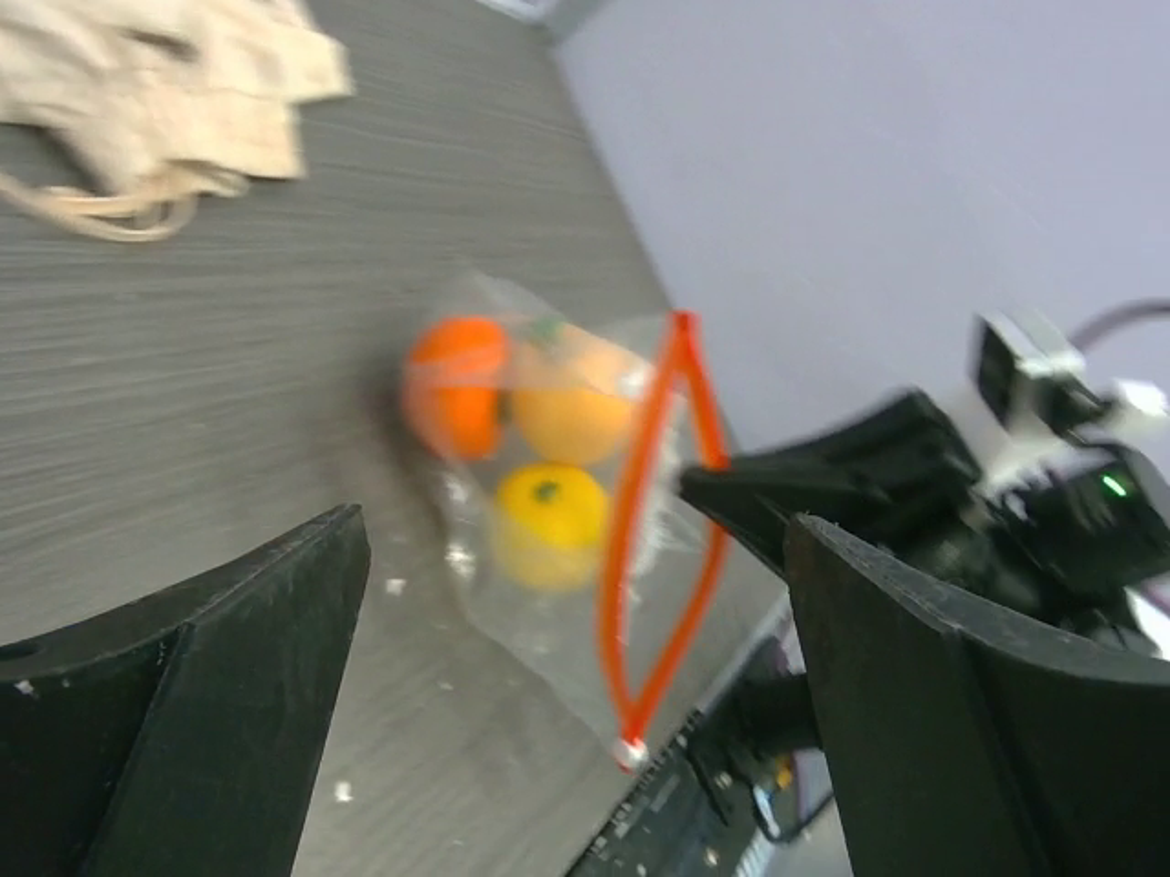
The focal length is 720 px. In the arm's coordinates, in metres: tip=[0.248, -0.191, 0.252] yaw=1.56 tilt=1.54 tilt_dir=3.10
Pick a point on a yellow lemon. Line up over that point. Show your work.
Yellow lemon: at (551, 503)
Where the gripper would land: (136, 729)
Offset right in the picture ~ 0.147 m
Offset up in the picture ~ 0.140 m
Picture right, in the arm's axes = (cos(yaw), sin(yaw)) = (cos(1.56), sin(1.56)) = (0.011, 1.000)
Picture up, in the arm's axes = (-sin(yaw), cos(yaw)) = (-1.000, 0.011)
Move = offset right * picture right + offset up * picture up = 0.147 * (0.011, 1.000) + 0.140 * (-1.000, 0.011) = (-0.138, 0.149) m
Goal = tip + move = (0.248, -0.191) + (-0.138, 0.149) = (0.110, -0.042) m
Length of the move = sqrt((-0.138)**2 + 0.149**2) = 0.203 m
Lined up to begin with (within 0.02 m)? 0.203 >= 0.02, so no
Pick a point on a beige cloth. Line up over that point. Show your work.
Beige cloth: at (169, 95)
Where the gripper would land: (136, 729)
Offset right in the picture ~ -0.104 m (measured parallel to the ground, though from here the point appears right of the landing spot)
Offset up in the picture ~ 0.277 m
Picture right, in the arm's axes = (cos(yaw), sin(yaw)) = (cos(1.56), sin(1.56)) = (0.011, 1.000)
Picture up, in the arm's axes = (-sin(yaw), cos(yaw)) = (-1.000, 0.011)
Move = offset right * picture right + offset up * picture up = -0.104 * (0.011, 1.000) + 0.277 * (-1.000, 0.011) = (-0.278, -0.101) m
Goal = tip + move = (0.248, -0.191) + (-0.278, -0.101) = (-0.030, -0.292) m
Length of the move = sqrt((-0.278)**2 + (-0.101)**2) = 0.296 m
Lined up to begin with (within 0.02 m)? 0.296 >= 0.02, so no
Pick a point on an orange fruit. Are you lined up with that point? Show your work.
Orange fruit: at (457, 360)
Where the gripper would land: (136, 729)
Offset right in the picture ~ 0.068 m
Offset up in the picture ~ 0.192 m
Picture right, in the arm's axes = (cos(yaw), sin(yaw)) = (cos(1.56), sin(1.56)) = (0.011, 1.000)
Picture up, in the arm's axes = (-sin(yaw), cos(yaw)) = (-1.000, 0.011)
Move = offset right * picture right + offset up * picture up = 0.068 * (0.011, 1.000) + 0.192 * (-1.000, 0.011) = (-0.191, 0.070) m
Goal = tip + move = (0.248, -0.191) + (-0.191, 0.070) = (0.057, -0.121) m
Length of the move = sqrt((-0.191)**2 + 0.070**2) = 0.203 m
Lined up (within 0.02 m)? 0.203 >= 0.02, so no
